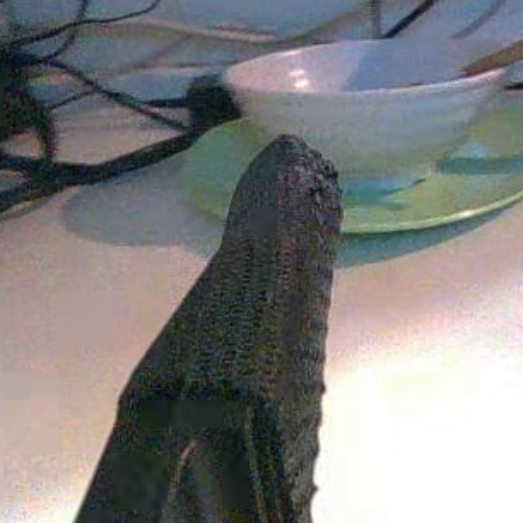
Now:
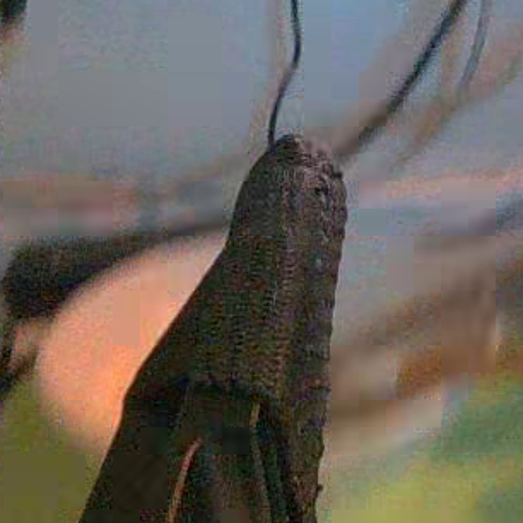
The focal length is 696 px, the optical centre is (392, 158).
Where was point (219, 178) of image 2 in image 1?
[338, 29]
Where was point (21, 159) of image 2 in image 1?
[198, 12]
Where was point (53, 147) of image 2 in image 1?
[220, 3]
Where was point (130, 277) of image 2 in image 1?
[278, 58]
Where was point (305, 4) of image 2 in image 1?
out of view
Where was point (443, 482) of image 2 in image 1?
[482, 183]
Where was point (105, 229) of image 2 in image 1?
hidden
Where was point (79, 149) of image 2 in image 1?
[238, 5]
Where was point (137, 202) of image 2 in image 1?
[278, 46]
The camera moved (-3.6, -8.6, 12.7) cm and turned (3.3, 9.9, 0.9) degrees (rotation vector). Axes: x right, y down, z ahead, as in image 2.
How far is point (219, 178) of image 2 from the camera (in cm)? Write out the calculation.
Same point in image 1: (338, 29)
Lens distortion: small
Without the rotation = (338, 29) rotated by (-3.3, -9.9, -0.9) degrees = (213, 69)
Parallax in y = 69 − 178 = -109 px
Pixels from centre = 69 − 158 = -89 px
Depth = (focal length × move down − pixels from centre × move ahead) ÷ parallax = (696 × (-8.6) − (-89) × 12.7) ÷ (-109) = (-5985.6 − (-1130.3)) ÷ (-109) = -4855.3 ÷ (-109) = 44.5 cm
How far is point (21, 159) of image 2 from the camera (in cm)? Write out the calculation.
Same point in image 1: (198, 12)
Lens distortion: small
Without the rotation = (198, 12) rotated by (-3.3, -9.9, -0.9) degrees = (61, 49)
Parallax in y = 49 − 159 = -110 px
Pixels from centre = 49 − 158 = -109 px
Depth = (focal length × move down − pixels from centre × move ahead) ÷ parallax = (696 × (-8.6) − (-109) × 12.7) ÷ (-110) = (-5985.6 − (-1384.3)) ÷ (-110) = -4601.3 ÷ (-110) = 41.8 cm
